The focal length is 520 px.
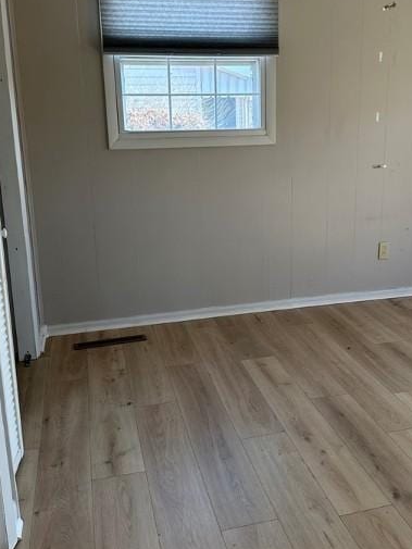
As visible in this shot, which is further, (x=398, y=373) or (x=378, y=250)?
(x=378, y=250)

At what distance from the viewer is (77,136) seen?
2931 millimetres

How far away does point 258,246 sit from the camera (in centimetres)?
334

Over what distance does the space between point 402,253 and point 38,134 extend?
2.50 metres

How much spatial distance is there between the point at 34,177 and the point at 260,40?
60.0 inches

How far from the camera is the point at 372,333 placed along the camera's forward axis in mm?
3114

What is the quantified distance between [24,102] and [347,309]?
7.75 ft

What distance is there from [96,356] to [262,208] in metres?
1.34

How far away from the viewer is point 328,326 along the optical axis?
10.5ft

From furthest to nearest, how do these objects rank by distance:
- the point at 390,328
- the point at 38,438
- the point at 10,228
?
the point at 390,328, the point at 10,228, the point at 38,438

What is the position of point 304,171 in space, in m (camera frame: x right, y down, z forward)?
(0.64, -0.66, 3.26)

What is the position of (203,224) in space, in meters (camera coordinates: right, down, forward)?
(-0.01, -0.32, 3.23)

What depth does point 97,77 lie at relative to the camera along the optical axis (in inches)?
113

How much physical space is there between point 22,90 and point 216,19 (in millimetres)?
1152

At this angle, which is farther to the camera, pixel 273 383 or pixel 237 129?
pixel 237 129

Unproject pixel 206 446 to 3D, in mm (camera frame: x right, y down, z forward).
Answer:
(4, 686, 2162)

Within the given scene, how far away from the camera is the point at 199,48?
2.86m

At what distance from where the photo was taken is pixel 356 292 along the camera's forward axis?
11.8 ft

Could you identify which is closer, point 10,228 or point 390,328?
point 10,228

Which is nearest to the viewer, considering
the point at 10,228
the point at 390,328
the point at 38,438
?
the point at 38,438

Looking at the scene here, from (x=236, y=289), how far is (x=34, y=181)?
1.40 metres

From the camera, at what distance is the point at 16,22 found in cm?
271

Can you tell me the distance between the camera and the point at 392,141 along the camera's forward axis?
3322 millimetres
